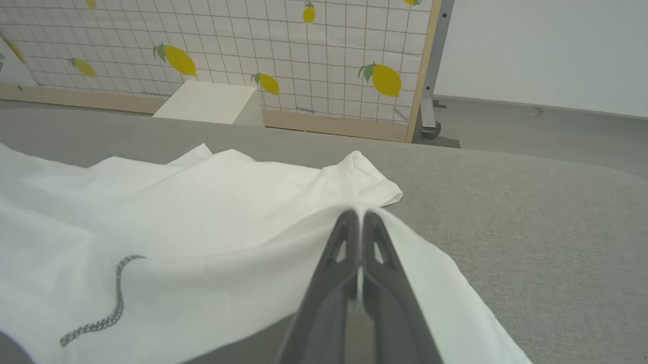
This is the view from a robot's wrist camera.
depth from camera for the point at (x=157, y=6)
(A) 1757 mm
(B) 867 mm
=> (B) 867 mm
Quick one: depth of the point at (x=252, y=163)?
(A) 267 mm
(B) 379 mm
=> (B) 379 mm
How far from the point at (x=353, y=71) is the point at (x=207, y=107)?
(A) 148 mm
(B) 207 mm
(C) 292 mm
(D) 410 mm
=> (D) 410 mm
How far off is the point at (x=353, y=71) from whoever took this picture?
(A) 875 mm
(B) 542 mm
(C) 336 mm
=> (A) 875 mm
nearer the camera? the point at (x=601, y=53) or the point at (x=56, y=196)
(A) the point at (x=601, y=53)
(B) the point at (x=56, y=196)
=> (B) the point at (x=56, y=196)
